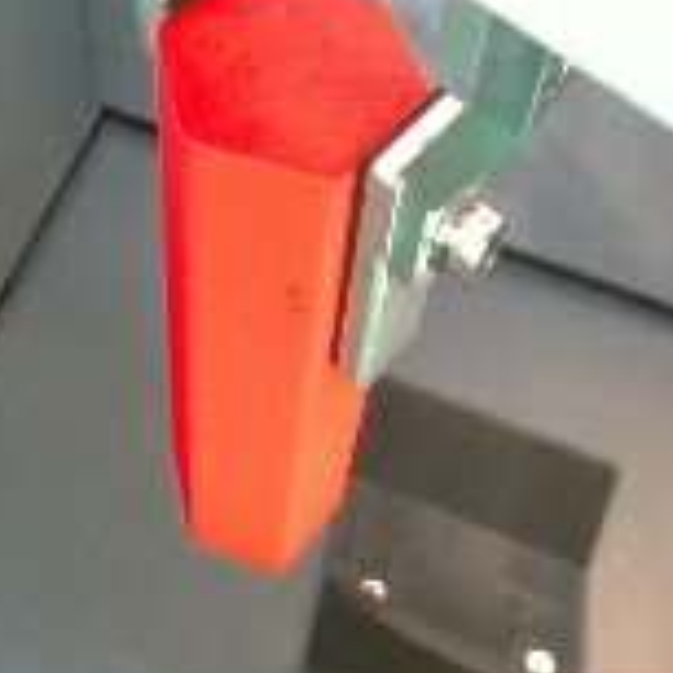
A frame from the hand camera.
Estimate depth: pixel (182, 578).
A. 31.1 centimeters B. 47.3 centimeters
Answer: A
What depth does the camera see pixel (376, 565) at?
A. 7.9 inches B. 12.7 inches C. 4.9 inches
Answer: B
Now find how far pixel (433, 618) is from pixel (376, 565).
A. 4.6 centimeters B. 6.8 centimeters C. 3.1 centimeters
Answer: C
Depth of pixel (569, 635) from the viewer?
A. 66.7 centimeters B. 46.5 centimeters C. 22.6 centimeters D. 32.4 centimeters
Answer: D
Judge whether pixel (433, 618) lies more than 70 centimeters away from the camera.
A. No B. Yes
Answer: A
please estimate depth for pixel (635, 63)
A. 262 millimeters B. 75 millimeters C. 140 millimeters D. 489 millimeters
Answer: B
